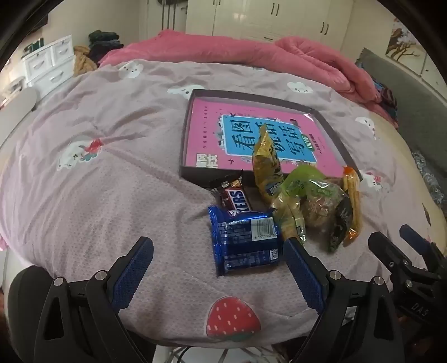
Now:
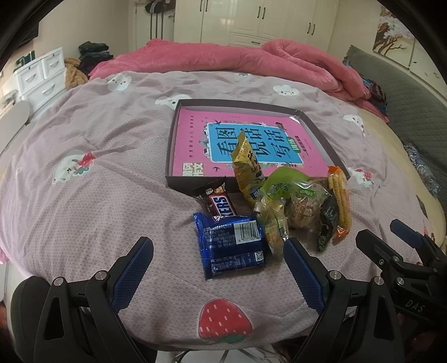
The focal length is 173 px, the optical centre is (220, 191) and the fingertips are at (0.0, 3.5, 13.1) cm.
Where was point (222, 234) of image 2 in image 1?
[238, 230]
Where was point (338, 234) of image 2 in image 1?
[349, 236]
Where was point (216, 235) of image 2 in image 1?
[232, 230]
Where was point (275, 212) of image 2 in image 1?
[293, 210]
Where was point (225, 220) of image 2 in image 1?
[241, 215]
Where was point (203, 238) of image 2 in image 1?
[217, 233]
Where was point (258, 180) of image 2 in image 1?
[276, 176]
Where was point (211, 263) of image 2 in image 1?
[224, 260]
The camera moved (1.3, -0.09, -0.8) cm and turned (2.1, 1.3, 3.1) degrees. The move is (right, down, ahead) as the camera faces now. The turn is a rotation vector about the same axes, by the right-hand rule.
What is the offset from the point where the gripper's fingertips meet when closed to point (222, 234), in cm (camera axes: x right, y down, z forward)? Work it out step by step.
Match in image 1: (238, 230)
Lens distortion: too large to triangulate
Depth by eye ~ 16.5 cm
Right of the camera = (x - centre x) * depth / focal length = (222 - 220) * 16.5 / 173 = 0.2 cm
Down from the camera = (y - centre y) * depth / focal length = (234 - 191) * 16.5 / 173 = 4.1 cm
From the fingertips = (right, down, depth) - fingertips = (0.2, 4.1, 16.5) - (0.0, 3.5, 13.1) = (0.2, 0.6, 3.4) cm
If I closed now, would that point be between the fingertips? no
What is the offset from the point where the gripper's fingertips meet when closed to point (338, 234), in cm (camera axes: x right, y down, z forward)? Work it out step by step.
Match in image 1: (349, 236)
Lens distortion: too large to triangulate
Depth by eye ~ 18.7 cm
Right of the camera ~ 15.9 cm
Down from the camera ~ 5.8 cm
From the fingertips = (right, down, depth) - fingertips = (15.9, 5.8, 18.7) - (0.0, 3.5, 13.1) = (15.9, 2.3, 5.6) cm
If I closed now, would that point be between the fingertips? no
